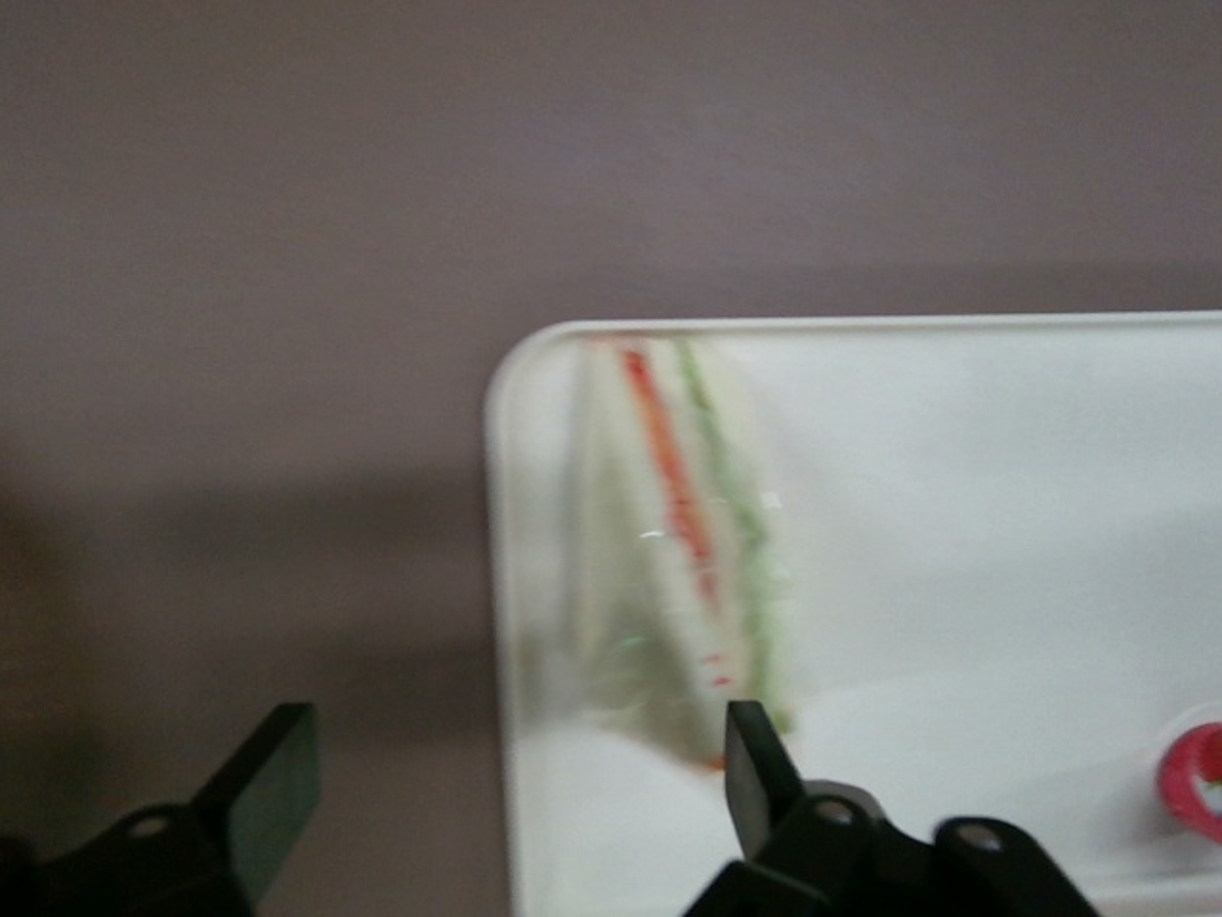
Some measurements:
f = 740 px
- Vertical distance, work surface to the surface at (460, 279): 0.00 meters.
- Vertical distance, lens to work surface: 0.28 meters.
